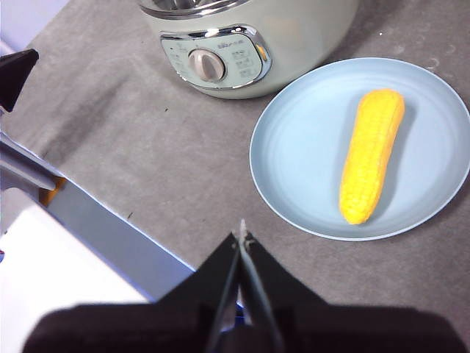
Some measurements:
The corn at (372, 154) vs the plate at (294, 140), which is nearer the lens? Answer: The corn
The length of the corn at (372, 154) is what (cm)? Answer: About 13.0 centimeters
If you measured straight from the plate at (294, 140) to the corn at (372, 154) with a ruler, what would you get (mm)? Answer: About 97 millimeters
